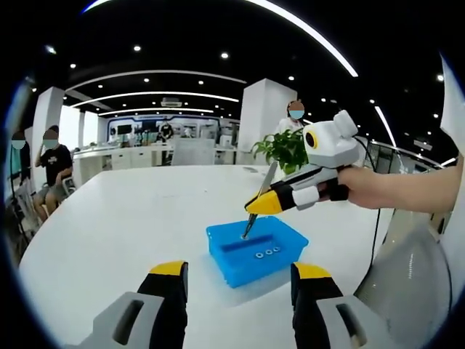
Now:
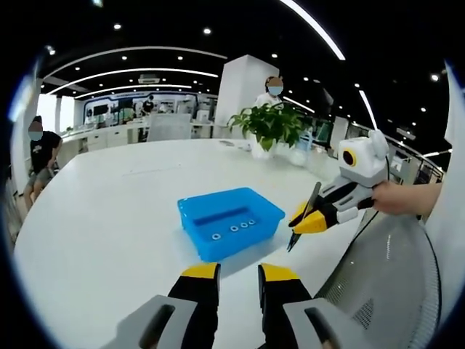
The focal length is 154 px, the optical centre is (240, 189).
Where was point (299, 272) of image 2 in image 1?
hidden
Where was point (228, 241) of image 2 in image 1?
[253, 266]
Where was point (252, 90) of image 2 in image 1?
[273, 114]
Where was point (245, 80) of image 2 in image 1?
[265, 104]
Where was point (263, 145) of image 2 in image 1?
[286, 172]
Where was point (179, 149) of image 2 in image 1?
[204, 175]
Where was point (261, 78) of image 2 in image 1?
[280, 102]
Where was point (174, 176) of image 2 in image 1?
[200, 202]
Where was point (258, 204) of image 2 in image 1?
[283, 232]
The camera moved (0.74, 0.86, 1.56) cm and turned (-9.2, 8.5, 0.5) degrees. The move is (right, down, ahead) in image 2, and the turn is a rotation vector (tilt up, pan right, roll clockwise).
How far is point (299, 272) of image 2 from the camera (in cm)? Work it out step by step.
Same point in image 1: hidden, so can't triangulate
Depth by eye ≈ 21.8 cm
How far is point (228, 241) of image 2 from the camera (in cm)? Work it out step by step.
Same point in image 1: (253, 266)
Lens distortion: too large to triangulate
Depth by eye ≈ 20.7 cm
